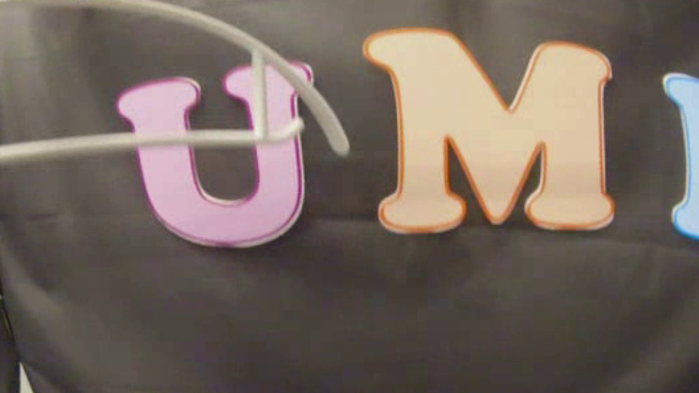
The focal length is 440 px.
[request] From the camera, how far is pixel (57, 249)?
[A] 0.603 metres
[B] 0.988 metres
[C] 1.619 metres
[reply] [A]
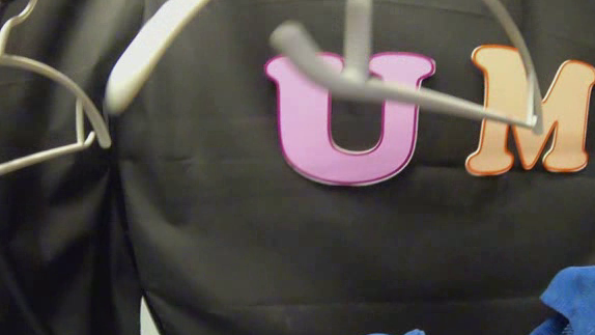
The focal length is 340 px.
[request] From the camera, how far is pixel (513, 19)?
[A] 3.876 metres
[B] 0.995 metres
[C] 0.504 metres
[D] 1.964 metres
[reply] [C]
